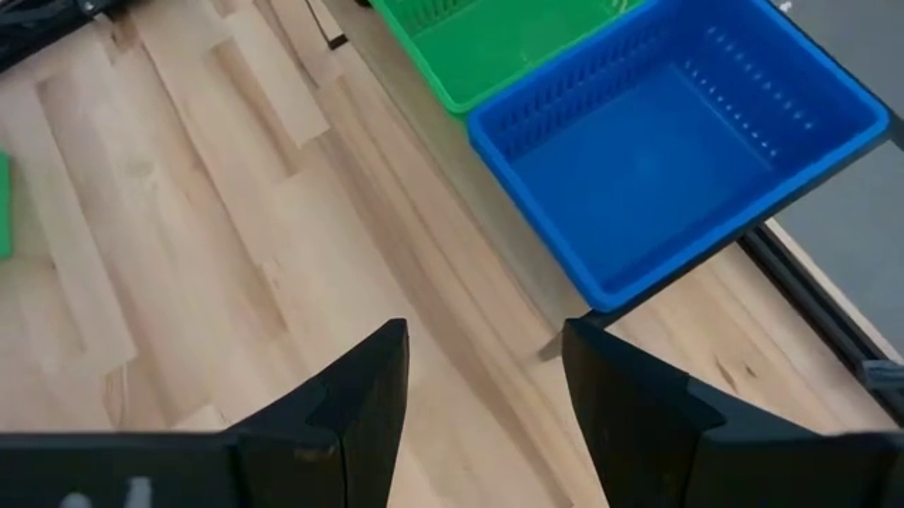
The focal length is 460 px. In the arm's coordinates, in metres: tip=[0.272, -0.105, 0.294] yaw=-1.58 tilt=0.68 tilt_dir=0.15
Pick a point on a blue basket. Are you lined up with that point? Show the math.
Blue basket: at (695, 115)
Going straight down, the gripper lands at: (505, 385)
Offset right in the image ≈ 0.118 m
Offset up in the image ≈ 0.147 m
Image right, in the arm's axes = (cos(yaw), sin(yaw)) = (cos(-1.58), sin(-1.58)) = (-0.009, -1.000)
Image up, in the arm's axes = (-sin(yaw), cos(yaw)) = (1.000, -0.009)
Move = offset right · image right + offset up · image up = 0.118 · (-0.009, -1.000) + 0.147 · (1.000, -0.009) = (0.146, -0.119) m
New position = tip + move = (0.272, -0.105) + (0.146, -0.119) = (0.418, -0.224) m
Distance to move = √(0.146² + (-0.119)²) = 0.188 m
Lined up (within 0.02 m)? 0.188 ≥ 0.02, so no
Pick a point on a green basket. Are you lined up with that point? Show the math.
Green basket: at (475, 41)
Going straight down, the gripper lands at: (505, 385)
Offset right in the image ≈ -0.012 m
Offset up in the image ≈ 0.220 m
Image right, in the arm's axes = (cos(yaw), sin(yaw)) = (cos(-1.58), sin(-1.58)) = (-0.009, -1.000)
Image up, in the arm's axes = (-sin(yaw), cos(yaw)) = (1.000, -0.009)
Move = offset right · image right + offset up · image up = -0.012 · (-0.009, -1.000) + 0.220 · (1.000, -0.009) = (0.220, 0.010) m
New position = tip + move = (0.272, -0.105) + (0.220, 0.010) = (0.492, -0.095) m
Distance to move = √(0.220² + 0.010²) = 0.220 m
Lined up (within 0.02 m)? 0.220 ≥ 0.02, so no
